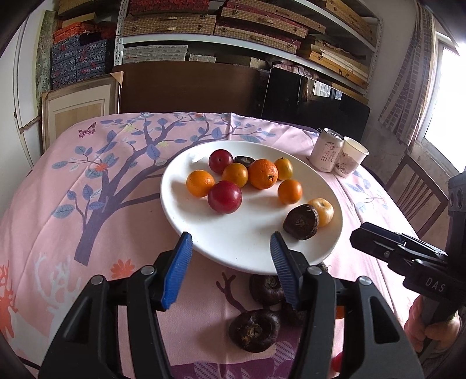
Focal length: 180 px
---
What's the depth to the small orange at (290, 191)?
237 millimetres

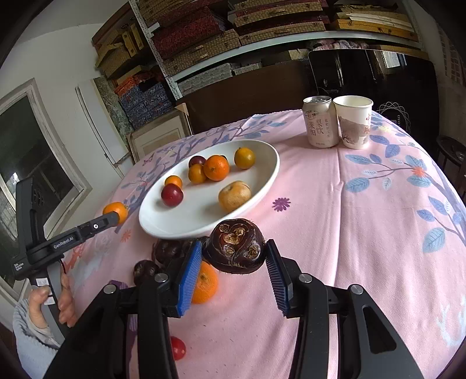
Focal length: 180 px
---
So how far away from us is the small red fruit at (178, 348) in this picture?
118 millimetres

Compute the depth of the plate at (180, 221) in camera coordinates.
268 millimetres

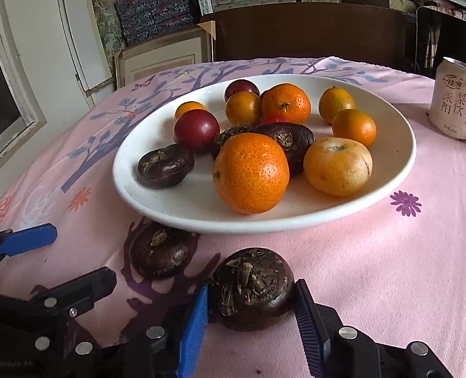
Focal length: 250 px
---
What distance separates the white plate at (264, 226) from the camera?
107 millimetres

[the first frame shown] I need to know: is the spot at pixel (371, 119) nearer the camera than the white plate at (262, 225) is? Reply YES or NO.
NO

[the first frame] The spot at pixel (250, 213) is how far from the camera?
234 millimetres

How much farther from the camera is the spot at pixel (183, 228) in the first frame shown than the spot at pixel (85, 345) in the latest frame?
110 millimetres

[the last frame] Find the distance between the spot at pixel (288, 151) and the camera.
161 millimetres

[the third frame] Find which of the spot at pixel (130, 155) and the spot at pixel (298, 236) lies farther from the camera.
the spot at pixel (130, 155)

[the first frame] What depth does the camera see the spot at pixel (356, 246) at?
121 millimetres

